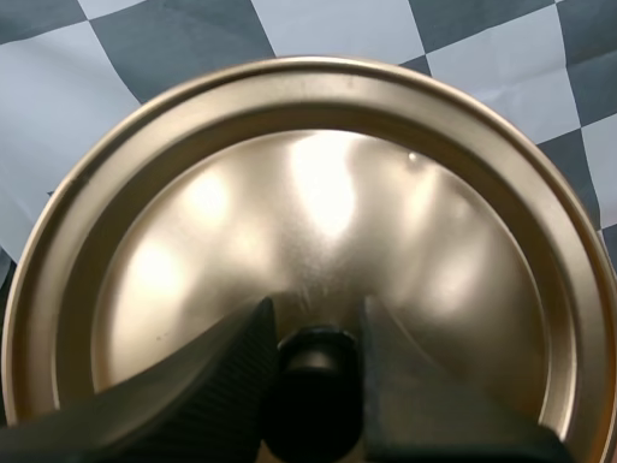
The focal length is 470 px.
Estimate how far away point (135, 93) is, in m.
0.496
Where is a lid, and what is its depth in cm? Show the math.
Location: (314, 183)
Endpoints: (36, 226), (616, 285)
Size in the image = sqrt((616 - 36)^2 + (285 - 226)^2) = 583 px
True size ≈ 17.5 cm
Depth = focal length * true size / size in the image = 470 * 17.5 / 583 = 14.1 cm
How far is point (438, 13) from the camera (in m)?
0.515
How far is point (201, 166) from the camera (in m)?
0.149
